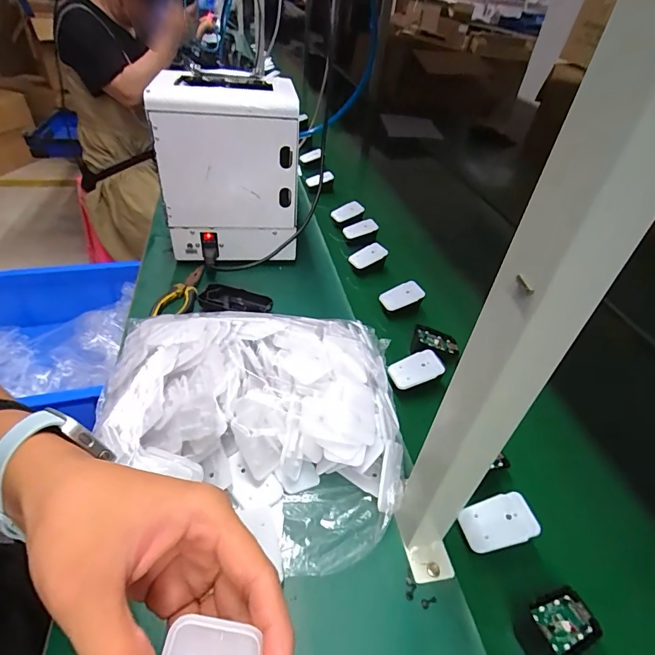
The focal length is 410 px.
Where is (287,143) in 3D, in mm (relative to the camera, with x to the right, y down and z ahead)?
(-60, -278, 618)

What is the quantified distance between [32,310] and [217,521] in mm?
957

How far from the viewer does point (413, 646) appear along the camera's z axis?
1.110ft

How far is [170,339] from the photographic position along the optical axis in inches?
19.53

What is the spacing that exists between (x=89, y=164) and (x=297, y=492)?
1.513m

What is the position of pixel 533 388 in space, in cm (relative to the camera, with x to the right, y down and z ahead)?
(12.8, 3.8, 25.3)

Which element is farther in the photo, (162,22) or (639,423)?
(162,22)

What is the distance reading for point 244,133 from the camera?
60.5 cm

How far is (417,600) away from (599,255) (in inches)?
12.96

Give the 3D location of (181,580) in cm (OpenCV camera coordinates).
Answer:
(-7.5, 12.9, 20.9)

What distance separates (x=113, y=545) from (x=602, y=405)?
75.7 cm

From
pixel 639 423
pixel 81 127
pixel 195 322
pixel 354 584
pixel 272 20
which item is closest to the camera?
pixel 354 584

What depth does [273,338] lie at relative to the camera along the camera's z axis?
1.673 feet

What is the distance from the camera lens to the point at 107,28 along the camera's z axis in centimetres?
122.1

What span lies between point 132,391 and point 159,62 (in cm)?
148.4

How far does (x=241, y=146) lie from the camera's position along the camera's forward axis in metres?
0.619

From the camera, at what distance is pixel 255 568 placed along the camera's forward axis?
18.5 cm

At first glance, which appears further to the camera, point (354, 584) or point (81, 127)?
point (81, 127)

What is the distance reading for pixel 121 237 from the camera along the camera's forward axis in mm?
1529

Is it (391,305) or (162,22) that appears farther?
(162,22)

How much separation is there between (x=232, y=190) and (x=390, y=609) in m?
0.604

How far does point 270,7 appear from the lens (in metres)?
2.045

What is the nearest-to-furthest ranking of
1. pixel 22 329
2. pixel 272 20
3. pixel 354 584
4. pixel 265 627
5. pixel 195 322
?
pixel 265 627
pixel 354 584
pixel 195 322
pixel 22 329
pixel 272 20
